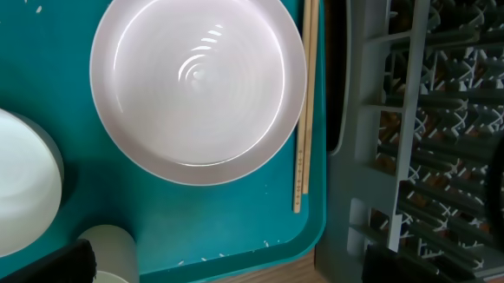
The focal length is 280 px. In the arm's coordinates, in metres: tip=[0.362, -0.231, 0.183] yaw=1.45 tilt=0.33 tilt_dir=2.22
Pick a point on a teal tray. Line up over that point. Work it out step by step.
Teal tray: pixel (22, 57)
Spot straight below the gripper: (183, 148)
Offset right in the picture ≈ -0.125 m
Offset up in the picture ≈ 0.079 m
Picture right, in the arm's axes = (cos(yaw), sin(yaw)) = (cos(1.45), sin(1.45)) = (0.121, 0.993)
Picture up, in the arm's axes = (-sin(yaw), cos(yaw)) = (-0.993, 0.121)
Move = offset right × picture right + offset up × picture up = -0.125 × (0.121, 0.993) + 0.079 × (-0.993, 0.121) = (-0.094, -0.115) m
New position = tip + move = (0.362, -0.231) + (-0.094, -0.115) = (0.268, -0.346) m
Distance to move = √((-0.094)² + (-0.115)²) = 0.149 m
Lined up before moving (within 0.02 m)? 0.149 ≥ 0.02, so no
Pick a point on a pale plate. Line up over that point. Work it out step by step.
Pale plate: pixel (199, 62)
Spot straight below the gripper: (183, 148)
Offset right in the picture ≈ 0.017 m
Offset up in the picture ≈ 0.079 m
Picture right, in the arm's axes = (cos(yaw), sin(yaw)) = (cos(1.45), sin(1.45)) = (0.121, 0.993)
Picture up, in the arm's axes = (-sin(yaw), cos(yaw)) = (-0.993, 0.121)
Move = offset right × picture right + offset up × picture up = 0.017 × (0.121, 0.993) + 0.079 × (-0.993, 0.121) = (-0.076, 0.026) m
New position = tip + move = (0.362, -0.231) + (-0.076, 0.026) = (0.286, -0.205) m
Distance to move = √((-0.076)² + 0.026²) = 0.080 m
Lined up before moving (within 0.02 m)? 0.080 ≥ 0.02, so no
